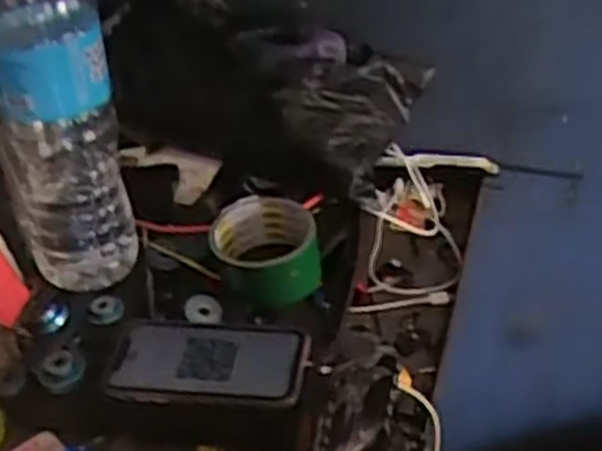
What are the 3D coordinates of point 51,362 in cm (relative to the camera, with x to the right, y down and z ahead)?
(-19.0, 10.5, 69.1)

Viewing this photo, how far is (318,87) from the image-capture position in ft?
2.719

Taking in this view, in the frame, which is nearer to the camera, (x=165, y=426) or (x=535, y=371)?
(x=165, y=426)

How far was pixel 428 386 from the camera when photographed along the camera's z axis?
0.746m

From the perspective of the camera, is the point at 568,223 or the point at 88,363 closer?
the point at 88,363

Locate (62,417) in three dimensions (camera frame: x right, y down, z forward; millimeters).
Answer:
(-186, 150, 707)

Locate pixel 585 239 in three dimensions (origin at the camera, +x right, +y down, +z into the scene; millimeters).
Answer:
(307, 15, 992)

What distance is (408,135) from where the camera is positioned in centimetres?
93.7

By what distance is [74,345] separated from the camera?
725 millimetres

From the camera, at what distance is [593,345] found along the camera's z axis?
3.538 ft

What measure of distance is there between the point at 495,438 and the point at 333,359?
2.368 ft

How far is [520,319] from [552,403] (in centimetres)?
14.7

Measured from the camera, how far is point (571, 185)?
95.2 cm

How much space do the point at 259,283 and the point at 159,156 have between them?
19.3cm

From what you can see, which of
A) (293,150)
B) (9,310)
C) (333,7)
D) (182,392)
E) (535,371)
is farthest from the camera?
(535,371)

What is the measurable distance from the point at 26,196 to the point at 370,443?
337 millimetres

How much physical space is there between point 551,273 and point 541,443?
0.971ft

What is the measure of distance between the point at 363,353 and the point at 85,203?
0.907 ft

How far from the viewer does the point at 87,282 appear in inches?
29.98

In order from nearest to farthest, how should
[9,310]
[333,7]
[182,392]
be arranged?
[182,392], [9,310], [333,7]

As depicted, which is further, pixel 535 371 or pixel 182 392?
pixel 535 371

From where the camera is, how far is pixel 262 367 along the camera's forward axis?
67.9 cm

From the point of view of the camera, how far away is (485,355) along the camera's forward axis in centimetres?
113.7
